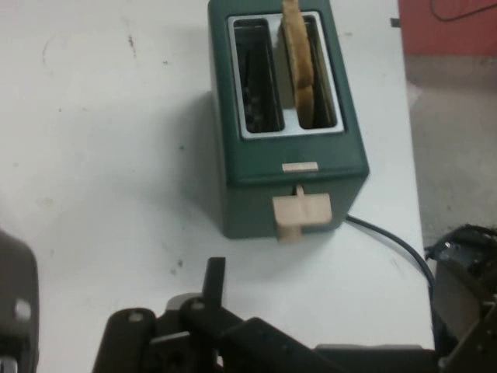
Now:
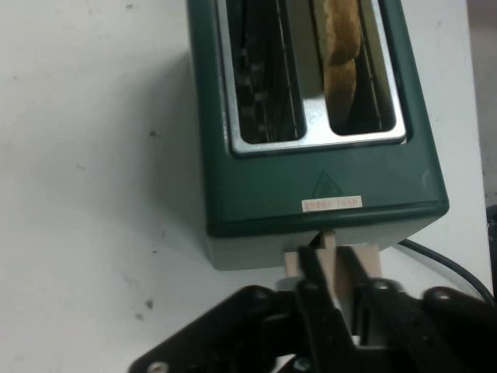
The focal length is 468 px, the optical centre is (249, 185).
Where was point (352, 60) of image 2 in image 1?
[310, 86]
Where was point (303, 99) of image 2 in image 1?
[283, 110]
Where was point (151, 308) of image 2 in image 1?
[181, 266]
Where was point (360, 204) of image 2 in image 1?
[316, 167]
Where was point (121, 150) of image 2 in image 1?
[159, 158]
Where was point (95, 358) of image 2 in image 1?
[141, 297]
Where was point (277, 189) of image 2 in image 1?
[267, 159]
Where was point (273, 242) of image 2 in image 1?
[265, 196]
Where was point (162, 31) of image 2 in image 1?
[188, 80]
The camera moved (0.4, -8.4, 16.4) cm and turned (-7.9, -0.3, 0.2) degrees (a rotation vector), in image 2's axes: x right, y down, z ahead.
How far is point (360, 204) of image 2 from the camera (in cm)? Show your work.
Same point in image 1: (316, 167)
Lens distortion: small
With the camera's turn undone = (316, 167) rotated by (7.9, 0.3, -0.2) degrees = (319, 101)
Shift in y = 101 - 204 = -103 px
Pixels from centre = 101 - 185 = -84 px
Depth = (focal length × move down - pixels from centre × move ahead) / shift = (468 × (-8.4) - (-84) × 16.4) / (-103) = (-3931.2 - (-1377.6)) / (-103) = -2553.6 / (-103) = 24.8 cm
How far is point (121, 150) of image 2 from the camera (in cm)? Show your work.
Same point in image 1: (159, 158)
Lens distortion: small
With the camera's turn undone = (159, 158) rotated by (7.9, 0.3, -0.2) degrees = (160, 93)
Shift in y = 93 - 150 = -57 px
Pixels from centre = 93 - 185 = -92 px
Depth = (focal length × move down - pixels from centre × move ahead) / shift = (468 × (-8.4) - (-92) × 16.4) / (-57) = (-3931.2 - (-1508.8)) / (-57) = -2422.4 / (-57) = 42.5 cm
